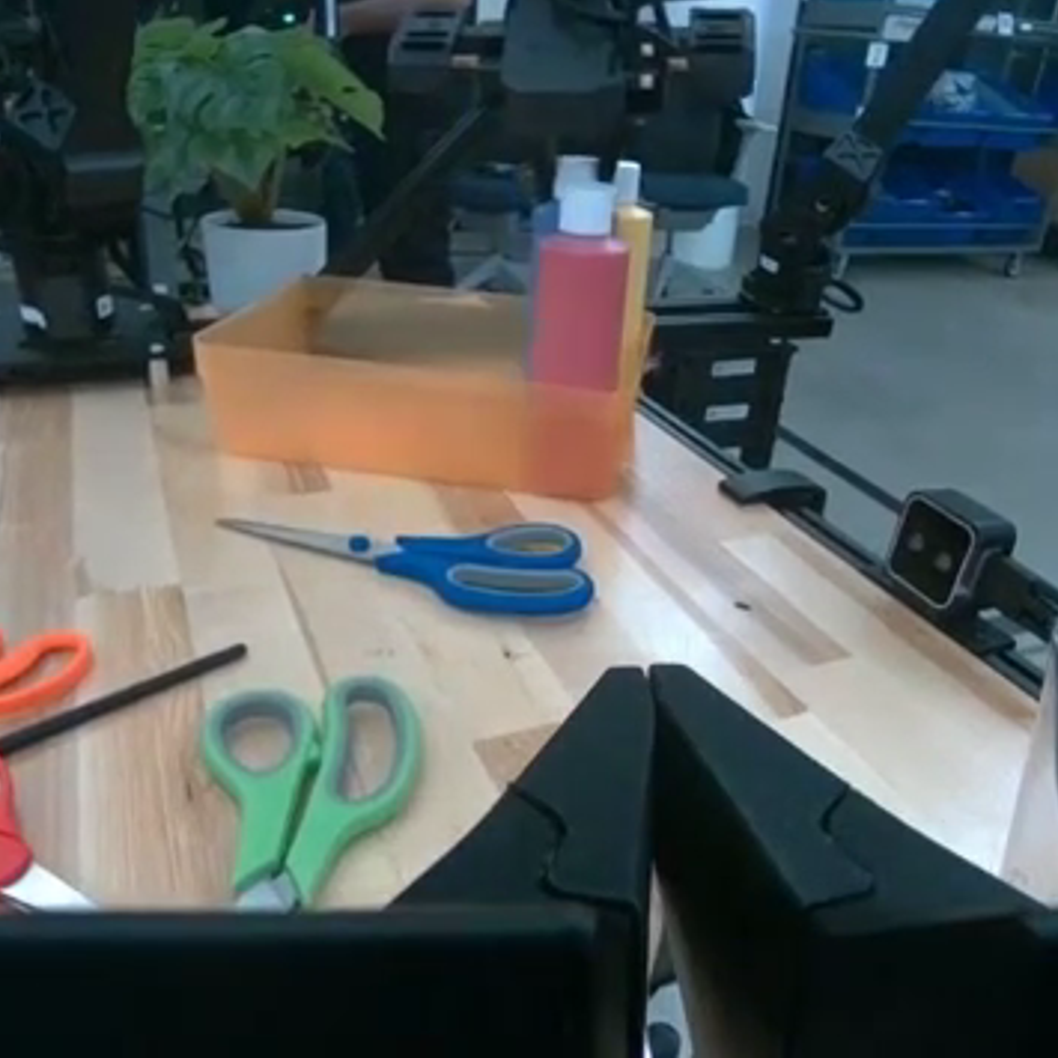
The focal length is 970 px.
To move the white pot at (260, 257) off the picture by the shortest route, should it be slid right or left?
left
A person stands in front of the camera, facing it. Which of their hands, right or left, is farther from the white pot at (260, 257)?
left
